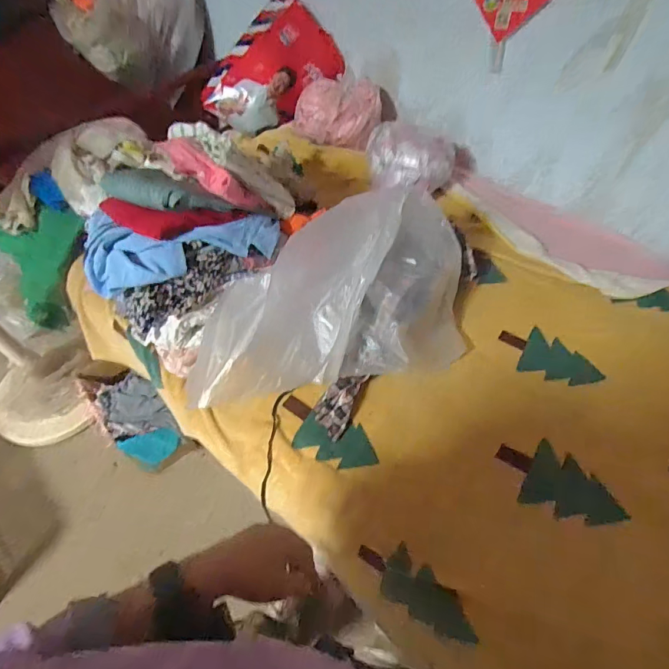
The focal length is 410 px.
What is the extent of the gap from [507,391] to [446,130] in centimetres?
83.8

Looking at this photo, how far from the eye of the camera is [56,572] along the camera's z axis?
122.0cm

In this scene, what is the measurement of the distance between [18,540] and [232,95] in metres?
1.555

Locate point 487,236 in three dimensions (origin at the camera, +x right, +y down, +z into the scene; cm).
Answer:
(38.3, -24.6, 102.4)

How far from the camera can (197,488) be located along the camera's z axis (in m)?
1.345

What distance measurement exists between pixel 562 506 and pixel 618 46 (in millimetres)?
965

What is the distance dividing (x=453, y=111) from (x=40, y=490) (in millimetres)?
1766

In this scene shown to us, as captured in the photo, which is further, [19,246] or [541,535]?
[19,246]

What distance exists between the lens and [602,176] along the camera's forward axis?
1.038 metres

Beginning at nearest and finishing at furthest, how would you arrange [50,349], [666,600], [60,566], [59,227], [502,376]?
[666,600]
[502,376]
[59,227]
[60,566]
[50,349]

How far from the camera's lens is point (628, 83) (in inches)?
35.75

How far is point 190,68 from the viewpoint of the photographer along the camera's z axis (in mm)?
1630

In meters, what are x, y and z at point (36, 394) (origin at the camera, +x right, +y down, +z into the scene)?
(-1.043, 0.209, 1.432)

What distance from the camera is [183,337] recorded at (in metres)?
0.782

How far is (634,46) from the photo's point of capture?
2.844 feet

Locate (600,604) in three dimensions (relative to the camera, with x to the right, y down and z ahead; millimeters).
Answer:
(401, 407, 616)

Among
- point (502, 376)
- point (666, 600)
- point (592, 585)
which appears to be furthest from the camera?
point (502, 376)

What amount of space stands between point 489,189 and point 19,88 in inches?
66.02

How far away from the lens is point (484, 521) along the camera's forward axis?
714mm

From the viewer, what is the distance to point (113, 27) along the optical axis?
1.377 meters

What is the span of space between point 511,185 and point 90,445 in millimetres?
1614

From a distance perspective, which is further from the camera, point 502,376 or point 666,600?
point 502,376

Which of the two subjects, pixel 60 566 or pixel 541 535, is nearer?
pixel 541 535
